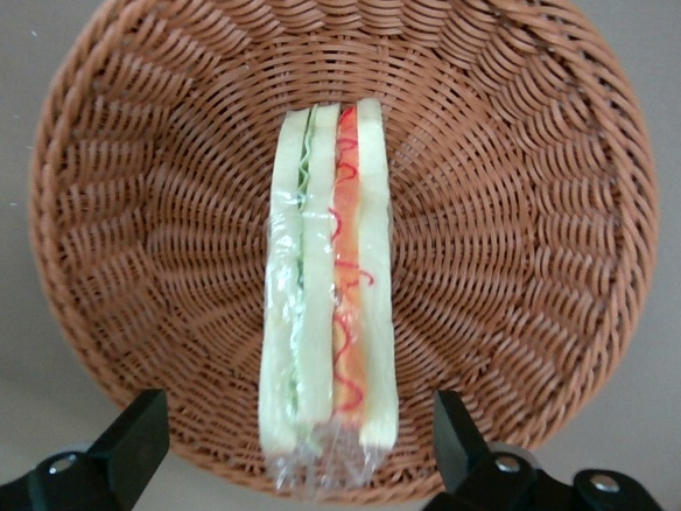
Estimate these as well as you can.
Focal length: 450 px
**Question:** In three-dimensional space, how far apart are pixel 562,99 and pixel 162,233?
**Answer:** I get 21.5 centimeters.

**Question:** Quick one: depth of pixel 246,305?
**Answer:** 26.8 centimeters from the camera.

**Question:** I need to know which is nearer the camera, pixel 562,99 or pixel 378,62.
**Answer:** Going with pixel 562,99.

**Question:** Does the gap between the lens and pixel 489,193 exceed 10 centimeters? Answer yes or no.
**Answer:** yes

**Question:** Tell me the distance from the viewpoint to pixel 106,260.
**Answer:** Pixel 106,260 sits about 24.6 centimeters away.

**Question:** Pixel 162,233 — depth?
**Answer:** Close to 25.9 centimeters.

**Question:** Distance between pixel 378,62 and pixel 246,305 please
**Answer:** Just about 15.2 centimeters.

